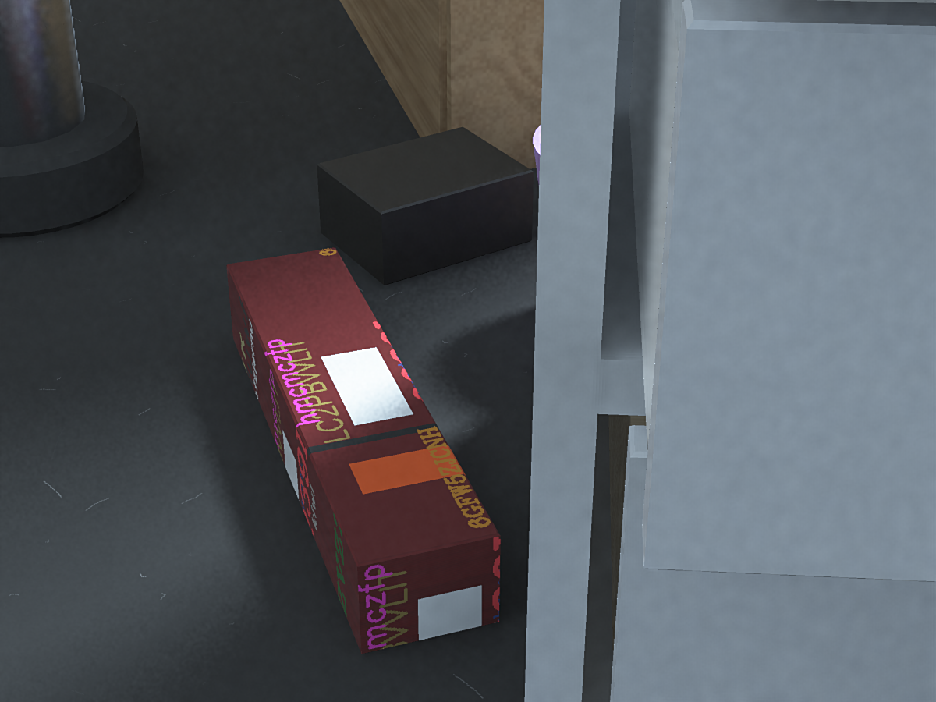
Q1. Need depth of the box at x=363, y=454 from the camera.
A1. 47.4 centimeters from the camera.

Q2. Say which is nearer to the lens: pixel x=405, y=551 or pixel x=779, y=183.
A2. Pixel x=779, y=183 is nearer the lens.

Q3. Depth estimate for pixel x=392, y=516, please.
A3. Pixel x=392, y=516 sits about 44.7 centimeters away.

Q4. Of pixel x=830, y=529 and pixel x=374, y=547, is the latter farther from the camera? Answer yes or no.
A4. yes

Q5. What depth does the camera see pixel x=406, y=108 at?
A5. 78.6 centimeters from the camera.

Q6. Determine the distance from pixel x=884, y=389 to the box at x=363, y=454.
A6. 24.8 centimeters

